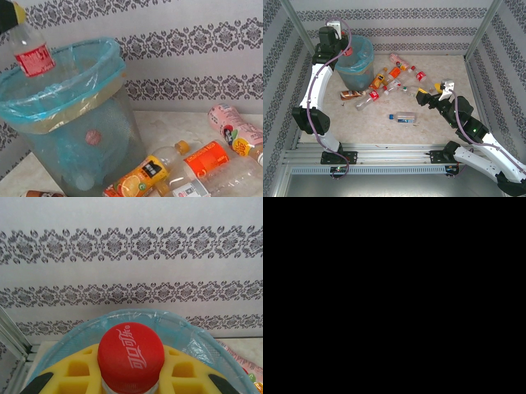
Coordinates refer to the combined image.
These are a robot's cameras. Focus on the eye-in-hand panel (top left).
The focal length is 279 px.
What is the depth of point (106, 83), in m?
0.469
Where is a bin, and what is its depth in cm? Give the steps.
Pixel: (62, 148)
Opposite edges: (32, 151), (123, 72)
Apparent size = √((123 - 32)² + (151 - 72)²) = 121 px
True size ≈ 22.5 cm
Distance = focal length × true size / apparent size = 279 × 22.5 / 121 = 51.9 cm
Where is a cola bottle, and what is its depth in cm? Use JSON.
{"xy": [30, 57], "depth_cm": 48.6}
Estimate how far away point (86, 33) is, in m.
0.791
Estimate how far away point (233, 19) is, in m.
0.597
